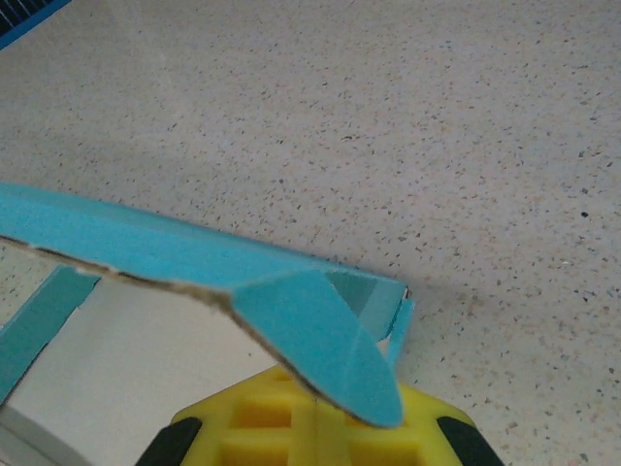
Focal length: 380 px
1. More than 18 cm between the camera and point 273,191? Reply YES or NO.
YES
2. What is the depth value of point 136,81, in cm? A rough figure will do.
41 cm
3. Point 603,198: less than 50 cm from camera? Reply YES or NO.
YES
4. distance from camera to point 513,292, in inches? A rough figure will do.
8 in
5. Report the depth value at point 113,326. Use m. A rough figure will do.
0.23 m
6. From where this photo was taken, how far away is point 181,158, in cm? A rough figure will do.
31 cm
